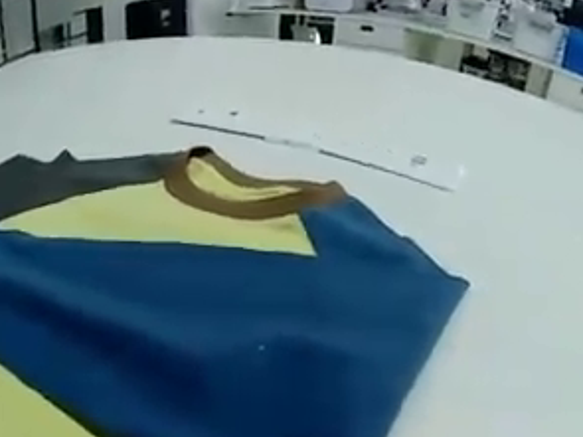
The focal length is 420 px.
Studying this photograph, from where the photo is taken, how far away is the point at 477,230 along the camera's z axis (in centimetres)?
26.2

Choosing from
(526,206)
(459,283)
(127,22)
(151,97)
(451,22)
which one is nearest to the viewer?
(459,283)

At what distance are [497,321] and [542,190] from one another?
0.675 ft

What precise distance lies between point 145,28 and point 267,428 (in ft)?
9.298

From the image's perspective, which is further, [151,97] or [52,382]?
[151,97]

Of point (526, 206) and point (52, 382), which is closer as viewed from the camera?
point (52, 382)

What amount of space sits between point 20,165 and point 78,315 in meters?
0.255

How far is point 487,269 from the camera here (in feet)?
0.738

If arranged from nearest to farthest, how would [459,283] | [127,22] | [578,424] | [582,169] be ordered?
[578,424]
[459,283]
[582,169]
[127,22]

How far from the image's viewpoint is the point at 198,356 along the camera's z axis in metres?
0.159

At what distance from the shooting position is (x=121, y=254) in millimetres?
223

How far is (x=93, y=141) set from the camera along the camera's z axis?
400 millimetres

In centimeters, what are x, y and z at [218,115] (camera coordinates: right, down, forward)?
(-7.9, -11.4, 44.2)

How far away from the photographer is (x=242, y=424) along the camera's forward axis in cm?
13.4

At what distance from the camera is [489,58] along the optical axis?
4.168m

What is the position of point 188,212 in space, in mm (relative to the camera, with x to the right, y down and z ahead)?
(-65, -6, 260)

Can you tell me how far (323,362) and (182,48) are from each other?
0.938 metres

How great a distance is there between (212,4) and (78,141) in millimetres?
2570

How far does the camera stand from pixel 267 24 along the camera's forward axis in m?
2.960

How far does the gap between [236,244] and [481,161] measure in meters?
0.264

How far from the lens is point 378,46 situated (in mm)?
2084

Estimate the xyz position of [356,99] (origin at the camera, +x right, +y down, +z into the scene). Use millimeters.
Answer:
(78, -153, 512)

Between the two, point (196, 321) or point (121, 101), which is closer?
point (196, 321)
